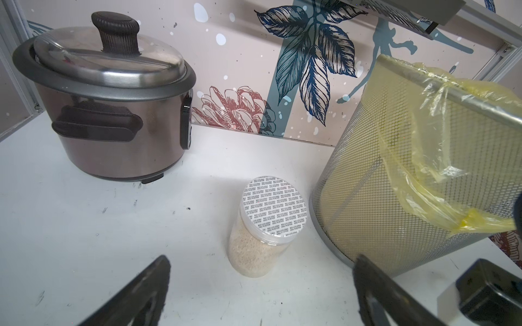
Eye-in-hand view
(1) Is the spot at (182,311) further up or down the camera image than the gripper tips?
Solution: down
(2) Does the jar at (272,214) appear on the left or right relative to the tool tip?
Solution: right
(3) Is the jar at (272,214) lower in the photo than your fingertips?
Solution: no
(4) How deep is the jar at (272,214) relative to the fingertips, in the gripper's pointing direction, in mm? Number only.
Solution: 100
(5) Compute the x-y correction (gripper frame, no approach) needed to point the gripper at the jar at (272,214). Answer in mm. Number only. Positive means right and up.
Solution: 15, -61
